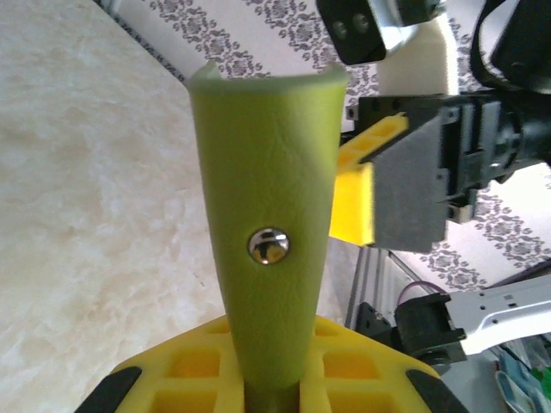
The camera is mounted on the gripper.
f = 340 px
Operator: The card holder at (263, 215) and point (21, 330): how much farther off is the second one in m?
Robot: about 0.225 m
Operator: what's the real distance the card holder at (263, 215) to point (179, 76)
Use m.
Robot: about 0.761 m
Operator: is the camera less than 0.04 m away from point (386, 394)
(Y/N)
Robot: N
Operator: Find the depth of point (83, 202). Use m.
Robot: about 0.374 m
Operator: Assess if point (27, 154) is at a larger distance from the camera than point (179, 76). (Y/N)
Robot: N
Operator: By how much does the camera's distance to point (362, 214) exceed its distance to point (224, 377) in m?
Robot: about 0.067 m
